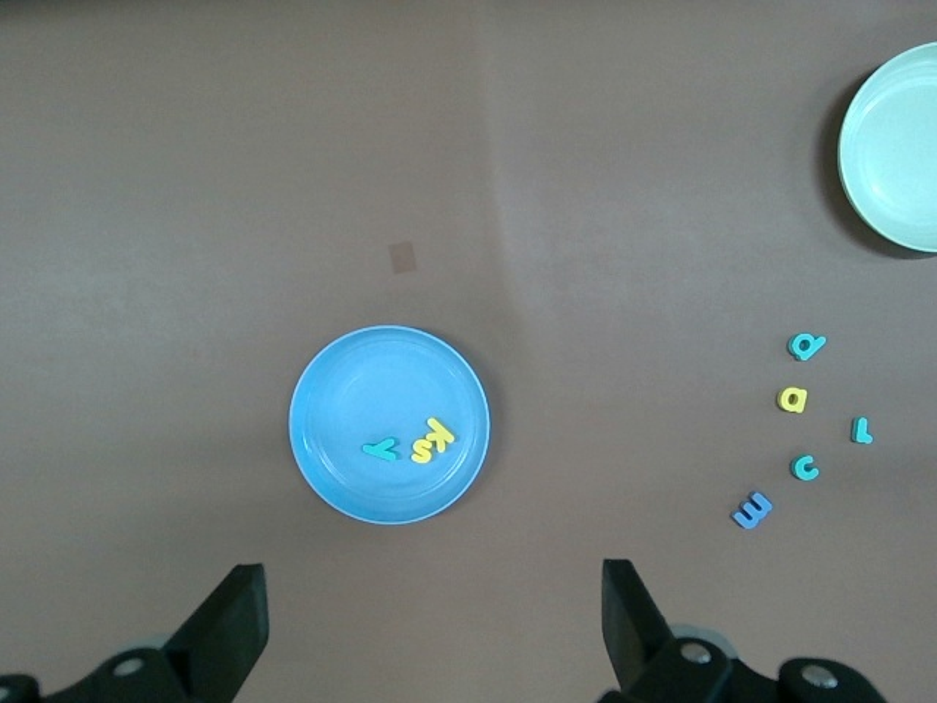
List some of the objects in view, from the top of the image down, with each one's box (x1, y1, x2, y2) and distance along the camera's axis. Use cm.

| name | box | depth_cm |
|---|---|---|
| blue plate | [839, 42, 937, 252] | 55.2 |
| blue plate | [288, 327, 490, 524] | 57.7 |
| blue plastic letter | [788, 332, 827, 362] | 57.2 |
| yellow plastic letter | [777, 387, 808, 413] | 57.5 |
| blue plastic letter | [852, 416, 874, 444] | 57.3 |
| yellow plastic letter | [426, 417, 455, 453] | 57.2 |
| blue plastic letter | [362, 438, 398, 461] | 57.5 |
| yellow plastic letter | [411, 439, 432, 464] | 57.2 |
| blue plastic letter | [791, 455, 820, 482] | 57.5 |
| blue plastic letter | [732, 492, 773, 530] | 57.5 |

